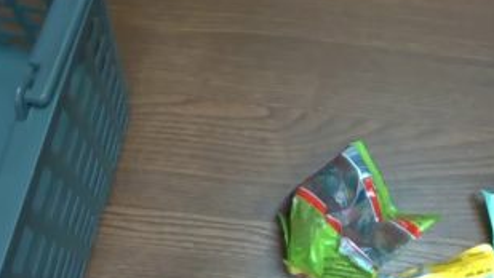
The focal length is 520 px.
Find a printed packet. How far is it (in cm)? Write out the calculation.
Pixel: (347, 230)
Edge pixels: (301, 183), (382, 263)
Apparent size = sqrt((382 - 301)^2 + (263 - 183)^2) = 114 px
True size ≈ 10.5 cm
Distance = focal length * true size / apparent size = 520 * 10.5 / 114 = 47.9 cm
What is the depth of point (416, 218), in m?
0.50
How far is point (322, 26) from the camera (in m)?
0.59
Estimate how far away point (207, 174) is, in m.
0.53
